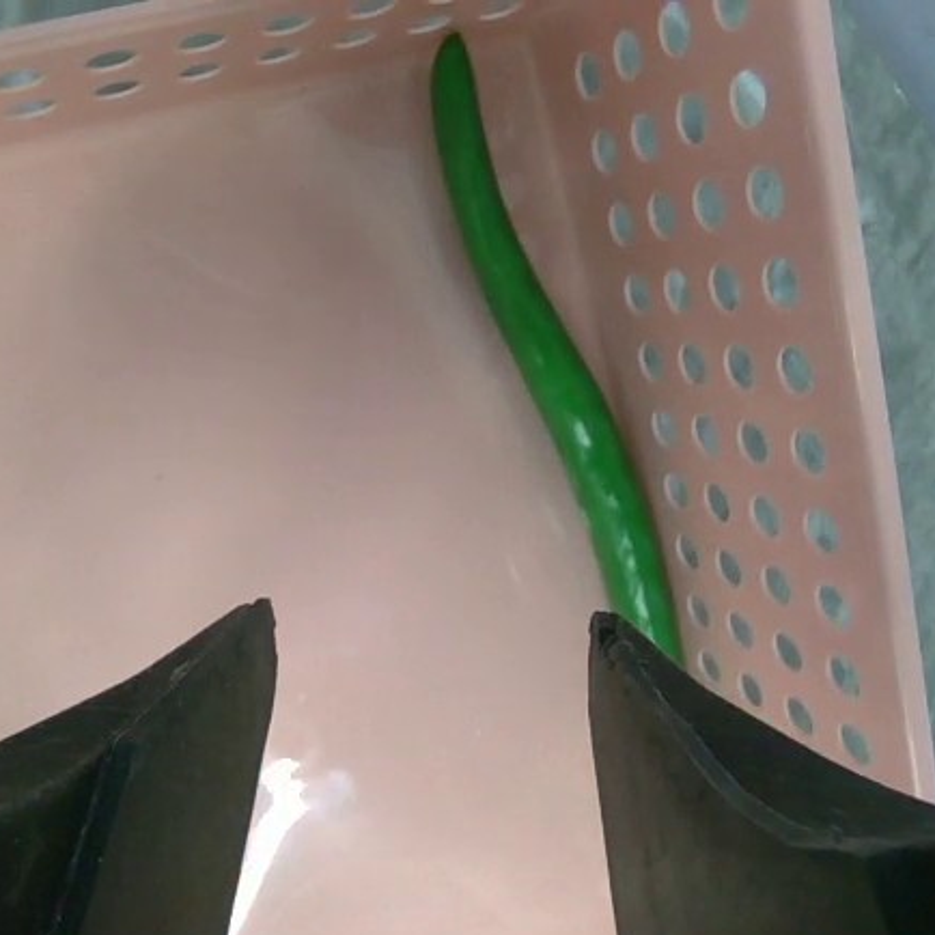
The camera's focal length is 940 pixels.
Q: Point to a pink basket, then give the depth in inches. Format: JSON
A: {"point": [72, 431], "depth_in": 7.5}
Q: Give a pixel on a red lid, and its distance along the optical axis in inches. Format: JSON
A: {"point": null, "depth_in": null}
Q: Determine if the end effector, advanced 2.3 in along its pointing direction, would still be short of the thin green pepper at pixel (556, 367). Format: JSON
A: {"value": true}
